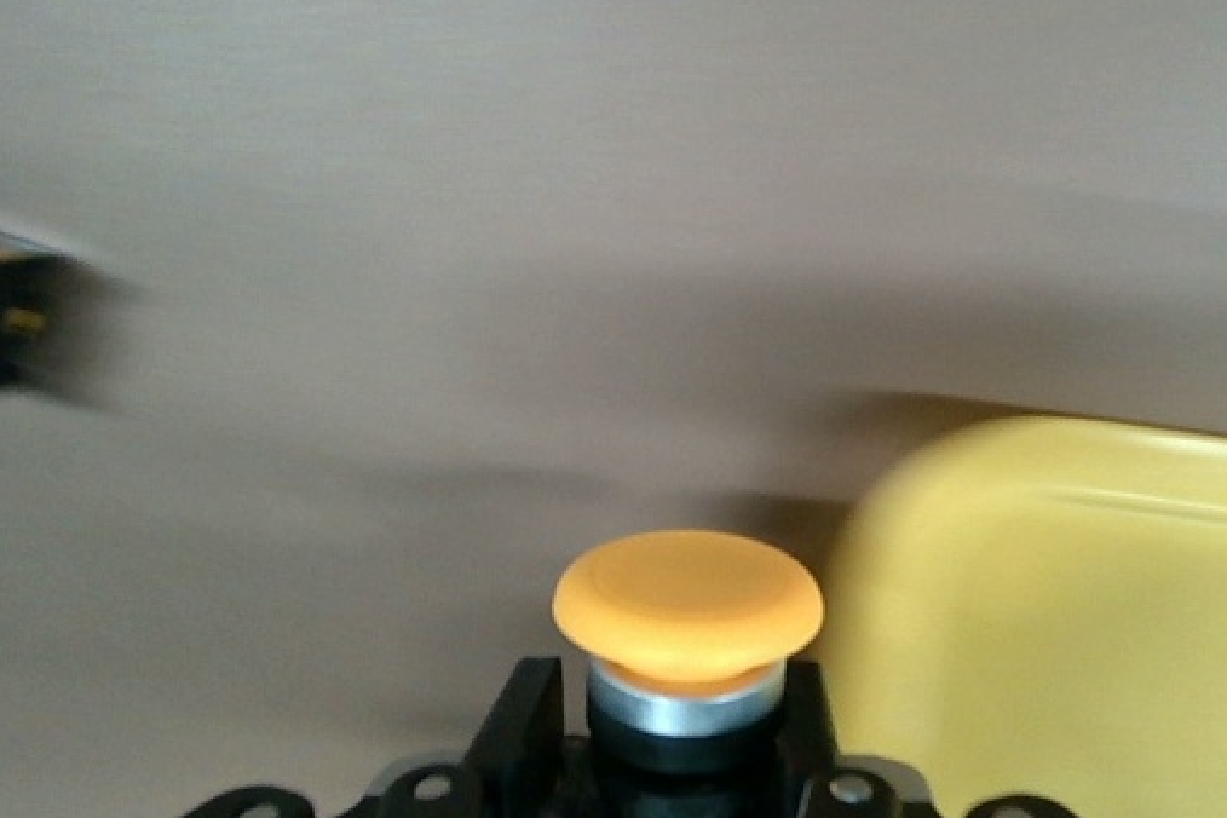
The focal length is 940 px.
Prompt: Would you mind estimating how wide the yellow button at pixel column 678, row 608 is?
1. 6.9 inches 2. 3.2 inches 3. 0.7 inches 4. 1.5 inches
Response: 4. 1.5 inches

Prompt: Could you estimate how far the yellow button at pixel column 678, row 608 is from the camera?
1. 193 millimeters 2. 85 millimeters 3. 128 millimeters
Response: 3. 128 millimeters

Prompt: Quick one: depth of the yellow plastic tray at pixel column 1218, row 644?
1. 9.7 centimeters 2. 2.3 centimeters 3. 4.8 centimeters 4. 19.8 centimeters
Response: 4. 19.8 centimeters

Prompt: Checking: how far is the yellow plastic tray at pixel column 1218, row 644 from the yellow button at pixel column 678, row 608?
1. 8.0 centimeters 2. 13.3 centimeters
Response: 2. 13.3 centimeters

